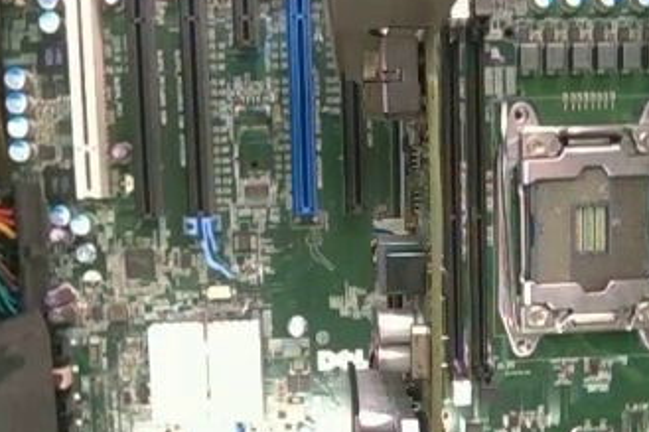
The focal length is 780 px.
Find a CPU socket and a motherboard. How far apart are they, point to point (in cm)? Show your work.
CPU socket: at (584, 194), depth ≈ 31.4 cm
Motherboard: at (229, 200), depth ≈ 30.9 cm
Gap in the image plane ≈ 14.3 cm
Depth gap = 31.4 - 30.9 = 0.5 cm
Distance = sqrt(gap in the image plane^2 + depth gap^2) = sqrt(14.3^2 + 0.5^2) = 14.3 cm
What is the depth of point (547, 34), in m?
0.31
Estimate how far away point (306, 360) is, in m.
0.32
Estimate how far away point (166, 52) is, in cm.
30.2
